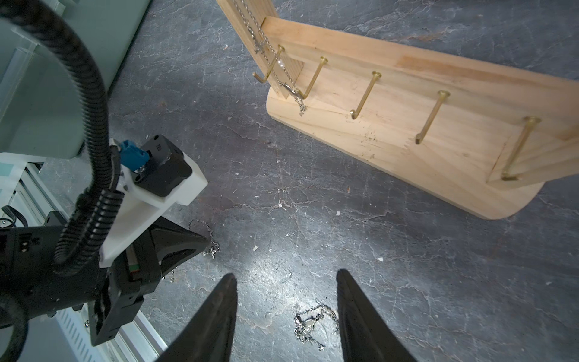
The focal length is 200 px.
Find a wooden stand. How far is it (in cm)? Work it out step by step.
Position in the image: (473, 162)
Edges: (402, 179), (430, 51)
Apparent size = sqrt((430 - 402)**2 + (179 - 51)**2) = 131 px
Physical size ~ 10.4 cm
Distance from the camera = focal length * physical size / apparent size = 200 * 10.4 / 131 = 15.9 cm
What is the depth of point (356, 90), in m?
0.216
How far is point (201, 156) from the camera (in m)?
0.292
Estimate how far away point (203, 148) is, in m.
0.293
